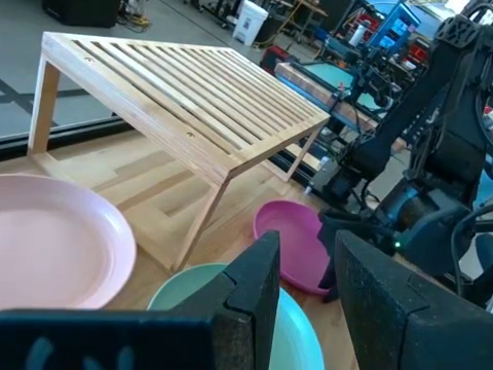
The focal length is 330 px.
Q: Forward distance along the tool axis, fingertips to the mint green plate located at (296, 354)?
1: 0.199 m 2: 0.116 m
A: 1
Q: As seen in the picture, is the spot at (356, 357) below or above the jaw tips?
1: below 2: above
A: 1
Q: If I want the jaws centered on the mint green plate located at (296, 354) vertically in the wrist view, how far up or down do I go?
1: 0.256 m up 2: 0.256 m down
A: 2
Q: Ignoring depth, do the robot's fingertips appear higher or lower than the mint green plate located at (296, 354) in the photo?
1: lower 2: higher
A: 2
